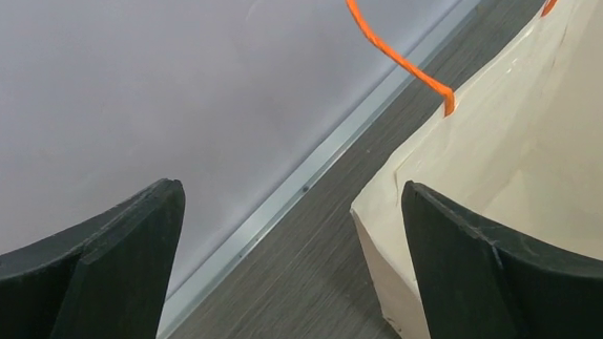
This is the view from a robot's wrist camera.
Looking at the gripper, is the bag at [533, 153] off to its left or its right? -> right
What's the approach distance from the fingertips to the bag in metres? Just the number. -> 0.162
